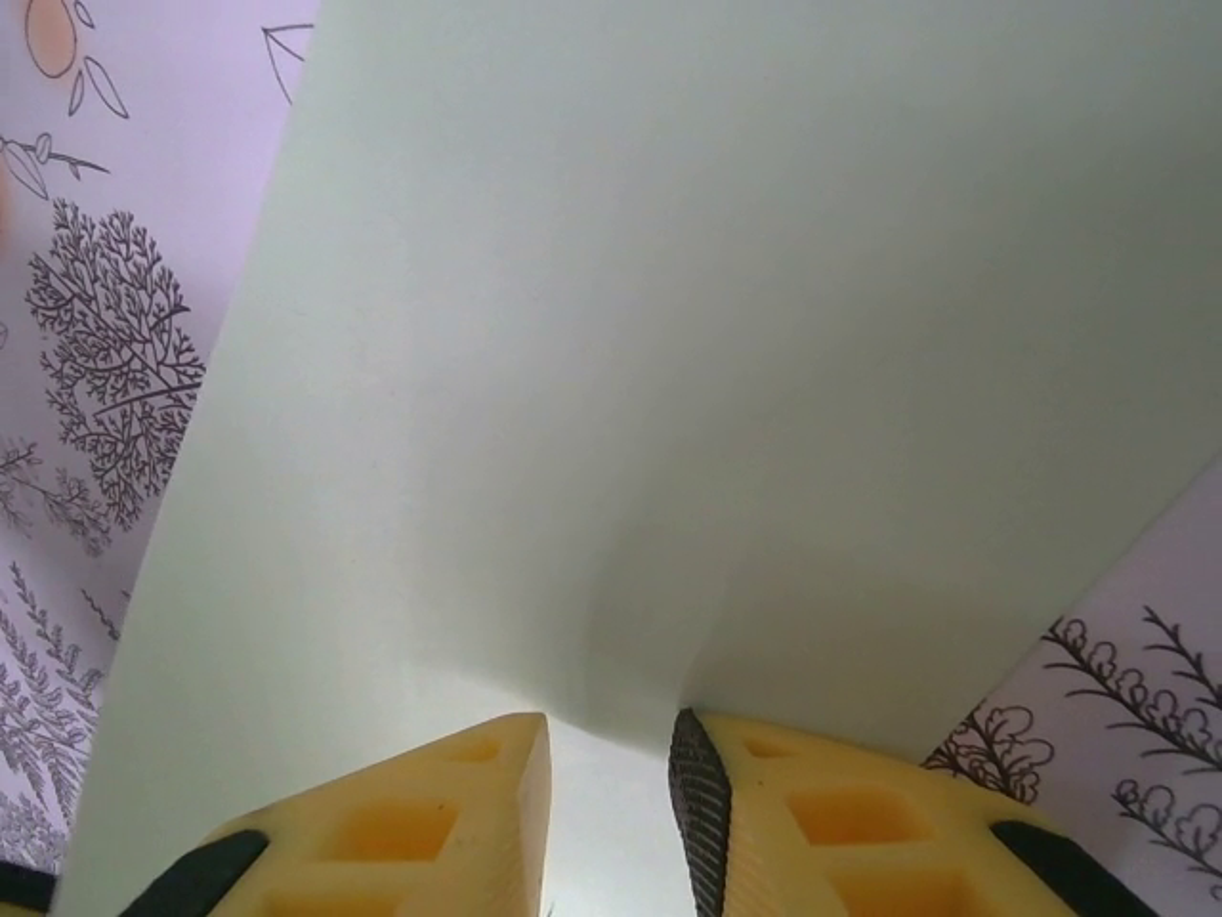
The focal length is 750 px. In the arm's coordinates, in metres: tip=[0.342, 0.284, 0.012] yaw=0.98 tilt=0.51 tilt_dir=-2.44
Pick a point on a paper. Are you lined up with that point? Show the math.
Paper: at (728, 358)
Spot straight below the gripper: (633, 732)
Gap right in the picture ~ 0.012 m
Gap up in the picture ~ 0.049 m
Picture right, in the arm's axes = (cos(yaw), sin(yaw)) = (cos(0.98), sin(0.98)) = (0.557, 0.830)
Picture up, in the arm's axes = (-sin(yaw), cos(yaw)) = (-0.830, 0.557)
Move = gap right * picture right + gap up * picture up = 0.012 * (0.557, 0.830) + 0.049 * (-0.830, 0.557) = (-0.034, 0.037) m
Goal = tip + move = (0.342, 0.284) + (-0.034, 0.037) = (0.308, 0.321) m
Length of the move = sqrt((-0.034)**2 + 0.037**2) = 0.050 m
Lined up (within 0.02 m)? 0.050 >= 0.02, so no
